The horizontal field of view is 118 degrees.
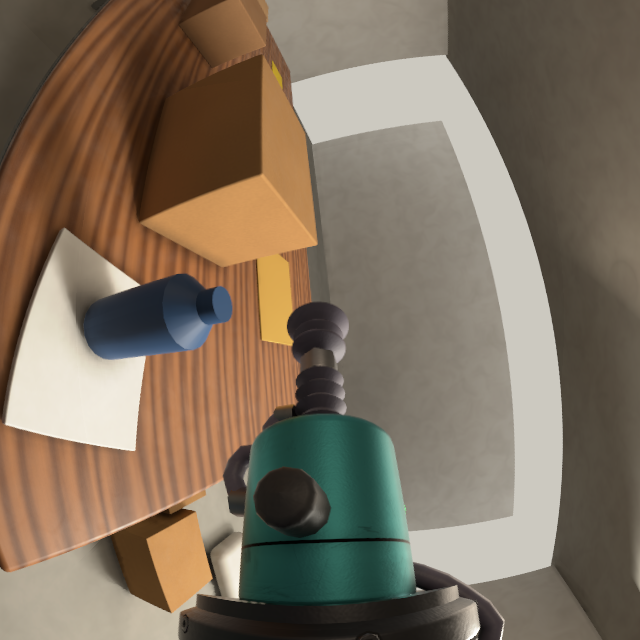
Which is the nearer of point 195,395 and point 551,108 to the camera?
point 195,395

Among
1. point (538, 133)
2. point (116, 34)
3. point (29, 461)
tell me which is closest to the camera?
point (29, 461)

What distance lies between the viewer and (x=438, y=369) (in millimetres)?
5336

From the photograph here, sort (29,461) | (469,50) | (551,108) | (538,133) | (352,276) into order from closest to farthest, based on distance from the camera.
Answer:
(29,461) < (551,108) < (538,133) < (469,50) < (352,276)

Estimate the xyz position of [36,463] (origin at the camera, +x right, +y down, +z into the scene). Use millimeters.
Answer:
(-345, 175, 236)

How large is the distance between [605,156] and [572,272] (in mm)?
1339

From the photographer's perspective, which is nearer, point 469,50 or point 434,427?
point 469,50

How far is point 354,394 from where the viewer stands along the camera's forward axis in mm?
5691

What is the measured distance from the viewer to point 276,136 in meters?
0.505

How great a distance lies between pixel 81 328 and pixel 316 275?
5.035 meters

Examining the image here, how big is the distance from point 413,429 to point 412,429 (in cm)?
1.9

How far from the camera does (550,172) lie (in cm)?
240.7

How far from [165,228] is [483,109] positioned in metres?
5.109

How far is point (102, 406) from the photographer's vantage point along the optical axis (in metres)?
0.352

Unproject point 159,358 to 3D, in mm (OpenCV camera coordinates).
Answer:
(-290, 70, 508)

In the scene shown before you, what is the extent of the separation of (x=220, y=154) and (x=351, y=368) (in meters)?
5.514

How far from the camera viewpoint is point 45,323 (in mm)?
281

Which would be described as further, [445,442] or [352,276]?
[352,276]

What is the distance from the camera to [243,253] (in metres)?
0.696

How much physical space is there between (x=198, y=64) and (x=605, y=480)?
4079 millimetres

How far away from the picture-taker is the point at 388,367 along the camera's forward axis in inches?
220.24

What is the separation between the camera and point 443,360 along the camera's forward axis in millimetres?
5334

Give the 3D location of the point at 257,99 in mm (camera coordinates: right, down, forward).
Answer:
(-112, -394, 451)
